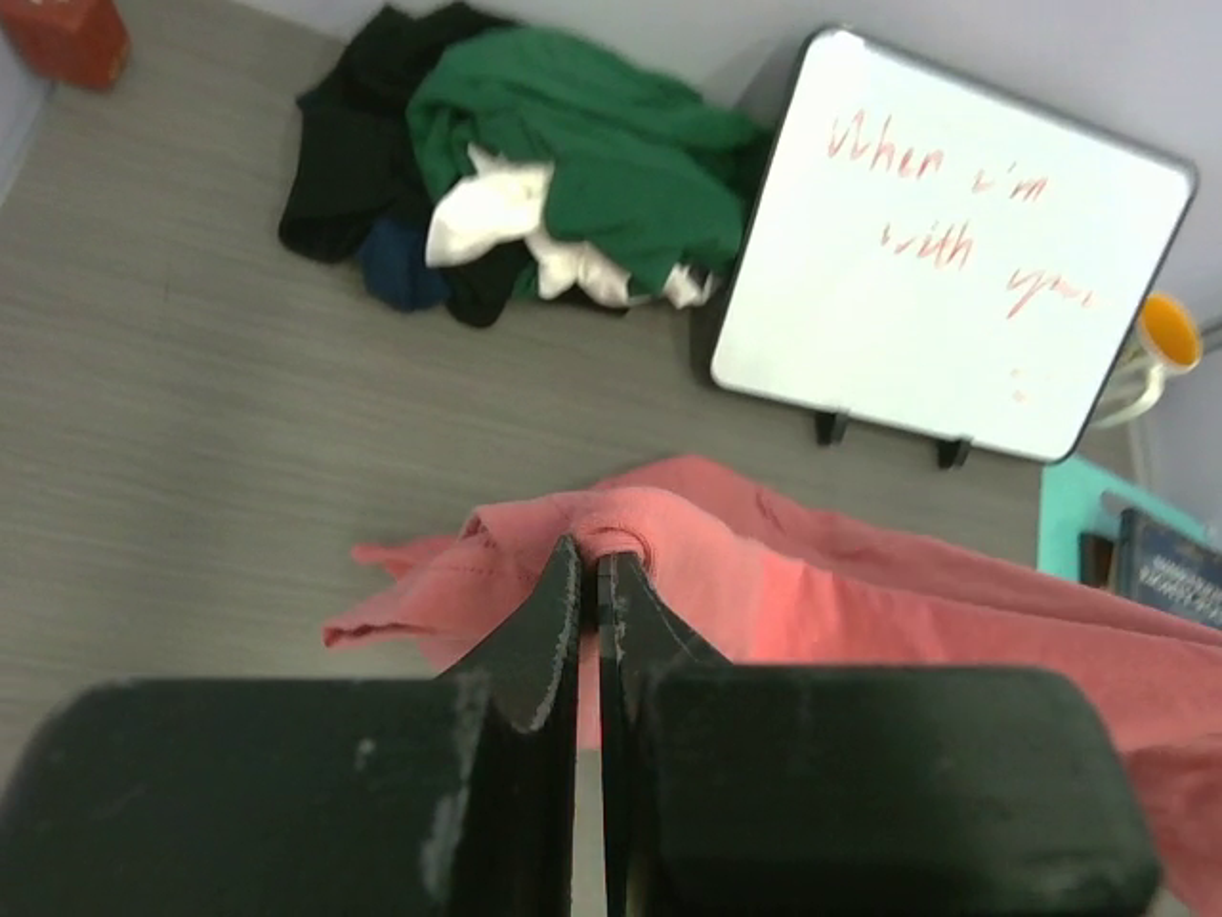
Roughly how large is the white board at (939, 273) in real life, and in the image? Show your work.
Actual span ≈ 29.1 cm
Edges: (882, 423), (1008, 96)
Span in pixels = √((1008 - 882)² + (423 - 96)²) = 350 px
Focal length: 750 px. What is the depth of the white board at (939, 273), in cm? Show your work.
Distance = focal length · actual span / span in pixels = 750 · 29.1 / 350 = 62.4 cm
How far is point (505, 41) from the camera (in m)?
0.540
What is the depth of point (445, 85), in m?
0.511
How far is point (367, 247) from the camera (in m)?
0.537
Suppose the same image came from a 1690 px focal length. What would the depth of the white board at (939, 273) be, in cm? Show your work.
Distance = focal length · actual span / span in pixels = 1690 · 29.1 / 350 = 140.5 cm
